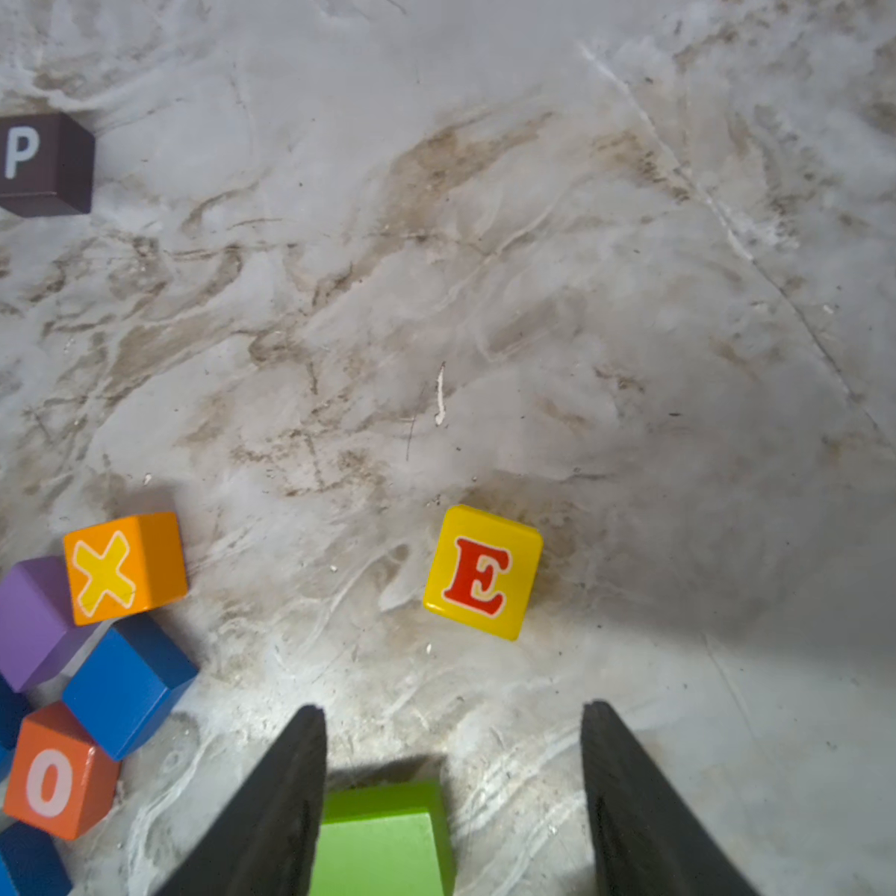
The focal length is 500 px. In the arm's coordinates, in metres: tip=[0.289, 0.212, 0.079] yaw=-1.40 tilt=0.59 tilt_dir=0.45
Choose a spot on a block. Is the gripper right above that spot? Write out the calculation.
Block: pixel (487, 549)
Spot straight below the gripper: (495, 638)
Error right in the image ≈ 0.001 m
Error up in the image ≈ 0.028 m
Image right, in the arm's axes = (cos(yaw), sin(yaw)) = (cos(-1.40), sin(-1.40)) = (0.170, -0.985)
Image up, in the arm's axes = (-sin(yaw), cos(yaw)) = (0.985, 0.170)
Move = error right × image right + error up × image up = 0.001 × (0.170, -0.985) + 0.028 × (0.985, 0.170) = (0.028, 0.004) m
Target = tip + move = (0.289, 0.212) + (0.028, 0.004) = (0.317, 0.216) m
Length of the move = √(0.028² + 0.004²) = 0.028 m
Lined up (within 0.02 m)? 0.028 ≥ 0.02, so no
